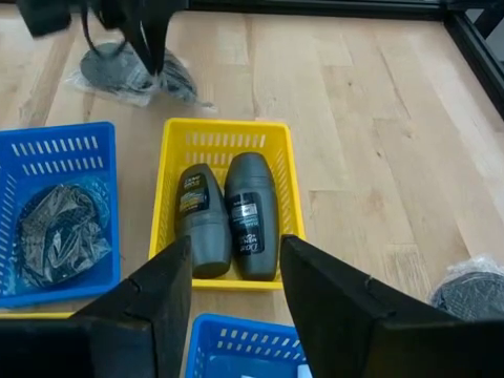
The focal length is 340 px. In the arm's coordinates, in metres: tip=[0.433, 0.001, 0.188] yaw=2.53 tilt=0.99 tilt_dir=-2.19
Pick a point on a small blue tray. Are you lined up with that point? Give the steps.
Small blue tray: pixel (244, 344)
Going straight down, the gripper lands at: (213, 355)
Error right in the image: about 0.022 m
Error up in the image: about 0.004 m
Image right, in the arm's axes = (cos(yaw), sin(yaw)) = (cos(2.53), sin(2.53)) = (-0.819, 0.574)
Image up, in the arm's axes = (-sin(yaw), cos(yaw)) = (-0.574, -0.819)
Move = error right * image right + error up * image up = 0.022 * (-0.819, 0.574) + 0.004 * (-0.574, -0.819) = (-0.020, 0.009) m
Goal = tip + move = (0.433, 0.001) + (-0.020, 0.009) = (0.413, 0.010) m
Length of the move = sqrt((-0.020)^2 + 0.009^2) = 0.022 m
Lined up (within 0.02 m)? 0.022 >= 0.02, so no
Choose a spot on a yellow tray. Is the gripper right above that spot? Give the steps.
Yellow tray: pixel (226, 147)
Going straight down, the gripper lands at: (213, 355)
Error right in the image: about 0.014 m
Error up in the image: about 0.177 m
Image right, in the arm's axes = (cos(yaw), sin(yaw)) = (cos(2.53), sin(2.53)) = (-0.819, 0.574)
Image up, in the arm's axes = (-sin(yaw), cos(yaw)) = (-0.574, -0.819)
Move = error right * image right + error up * image up = 0.014 * (-0.819, 0.574) + 0.177 * (-0.574, -0.819) = (-0.113, -0.137) m
Goal = tip + move = (0.433, 0.001) + (-0.113, -0.137) = (0.320, -0.136) m
Length of the move = sqrt((-0.113)^2 + (-0.137)^2) = 0.178 m
Lined up (within 0.02 m)? 0.178 >= 0.02, so no
